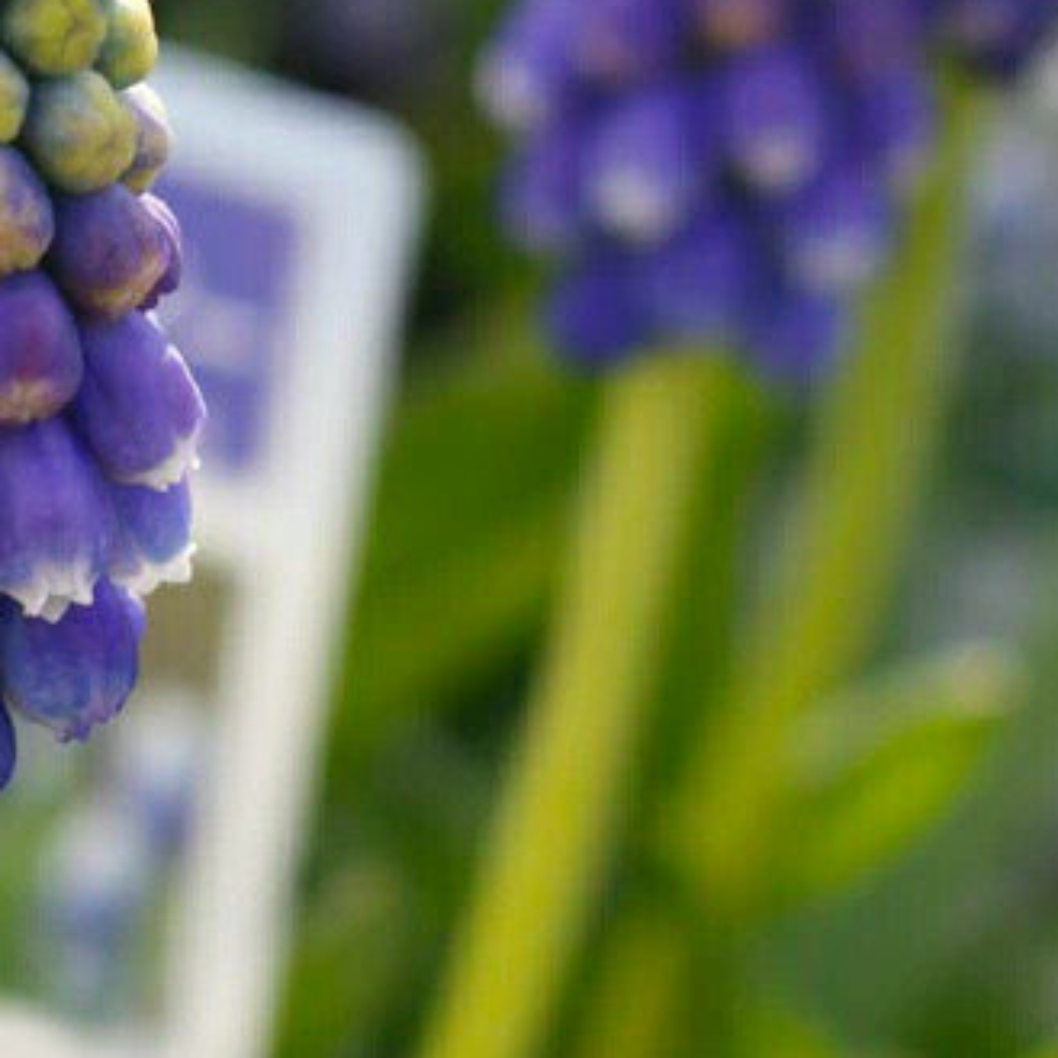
How much distance separates the camera from the green flower stem at column 834, row 541? No need to be exact.
Answer: In this image, the depth of the green flower stem at column 834, row 541 is roughly 26 cm.
Depth estimate for pixel column 602, row 117, please. No need to be exact.
Answer: From the lens, pixel column 602, row 117 is about 23 cm away.
How far from the camera would you say pixel column 82, row 799 is? No need to be exact.
Answer: In camera coordinates, pixel column 82, row 799 has a depth of 26 cm.
Where along the depth axis is pixel column 291, row 210, counting from the camera? No need to be exact.
Answer: The z-distance from the camera to pixel column 291, row 210 is 24 cm.
Where along the depth axis is pixel column 847, row 188, counting from the camera? No need to be exact.
Answer: The depth of pixel column 847, row 188 is 23 cm.
